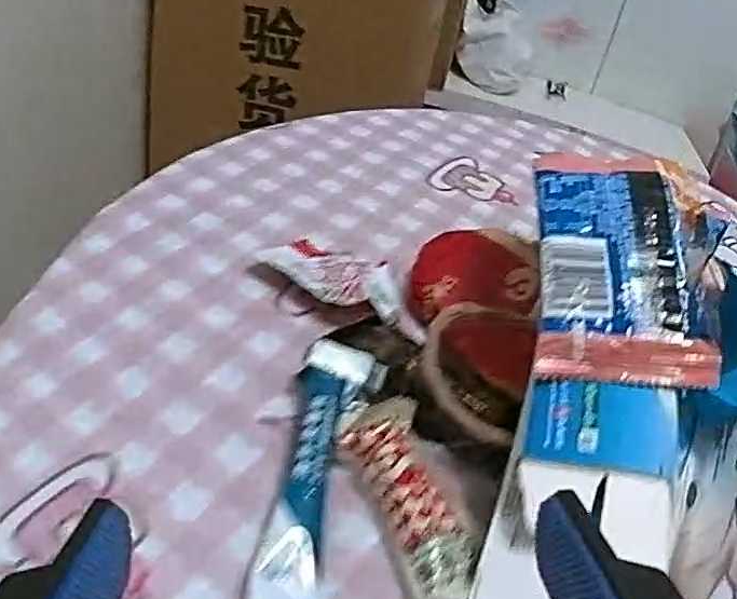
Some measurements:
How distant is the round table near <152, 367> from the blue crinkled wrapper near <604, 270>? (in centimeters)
16.4 cm.
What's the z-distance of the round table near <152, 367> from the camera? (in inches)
9.3 in.
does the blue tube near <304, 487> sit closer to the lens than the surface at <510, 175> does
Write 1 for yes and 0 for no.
1
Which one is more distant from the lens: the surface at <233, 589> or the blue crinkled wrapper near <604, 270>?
The blue crinkled wrapper near <604, 270>.
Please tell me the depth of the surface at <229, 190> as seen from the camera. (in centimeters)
34.0 cm.
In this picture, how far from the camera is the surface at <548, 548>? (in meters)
0.109 m.
